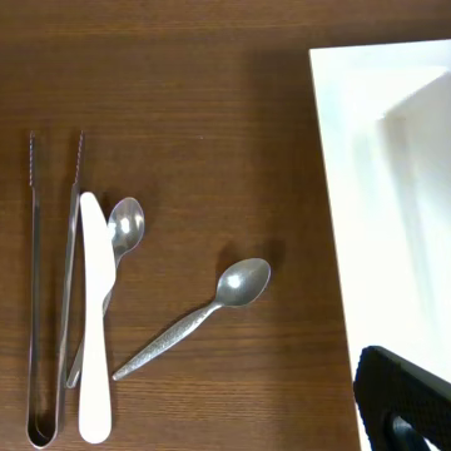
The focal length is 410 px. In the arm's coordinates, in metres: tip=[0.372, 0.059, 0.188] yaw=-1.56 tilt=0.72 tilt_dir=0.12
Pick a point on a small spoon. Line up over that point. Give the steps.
Small spoon: at (197, 317)
Spot straight below the gripper: (191, 346)
Offset right in the image ≈ 0.004 m
Offset up in the image ≈ 0.020 m
Image right, in the arm's axes = (cos(yaw), sin(yaw)) = (cos(-1.56), sin(-1.56)) = (0.011, -1.000)
Image up, in the arm's axes = (-sin(yaw), cos(yaw)) = (1.000, 0.011)
Move = offset right * image right + offset up * image up = 0.004 * (0.011, -1.000) + 0.020 * (1.000, 0.011) = (0.020, -0.004) m
New position = tip + move = (0.372, 0.059) + (0.020, -0.004) = (0.392, 0.055) m
Length of the move = sqrt(0.020^2 + (-0.004)^2) = 0.02040 m
Lined up to begin with (within 0.02 m)? 0.02040 >= 0.02, so no
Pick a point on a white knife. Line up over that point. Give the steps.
White knife: at (93, 327)
Spot straight below the gripper: (191, 346)
Offset right in the image ≈ -0.070 m
Offset up in the image ≈ 0.013 m
Image right, in the arm's axes = (cos(yaw), sin(yaw)) = (cos(-1.56), sin(-1.56)) = (0.011, -1.000)
Image up, in the arm's axes = (-sin(yaw), cos(yaw)) = (1.000, 0.011)
Move = offset right * image right + offset up * image up = -0.070 * (0.011, -1.000) + 0.013 * (1.000, 0.011) = (0.012, 0.070) m
New position = tip + move = (0.372, 0.059) + (0.012, 0.070) = (0.384, 0.129) m
Length of the move = sqrt(0.012^2 + 0.070^2) = 0.071 m
Lined up to begin with (within 0.02 m)? 0.071 >= 0.02, so no
